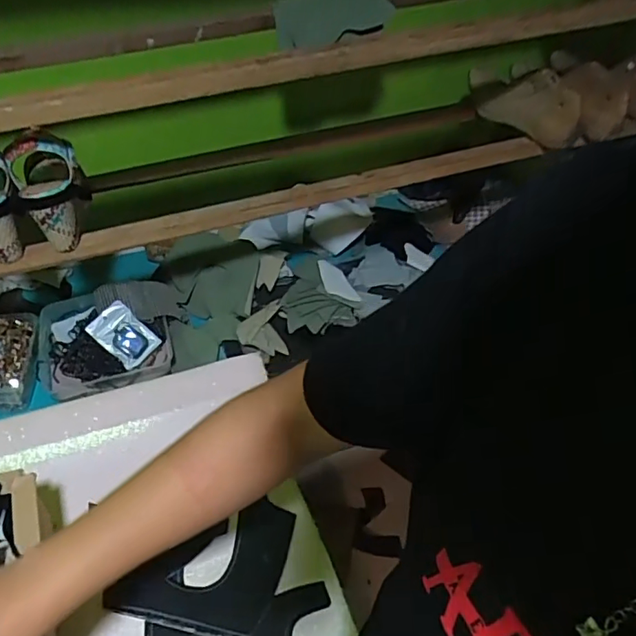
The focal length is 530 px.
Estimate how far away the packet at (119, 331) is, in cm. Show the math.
Endpoints: (100, 312), (146, 358)
True size ≈ 10.2 cm
Apparent size = √((146 − 100)² + (358 − 312)²) = 65 px
Depth = focal length × true size / apparent size = 530 × 10.2 / 65 = 83.2 cm
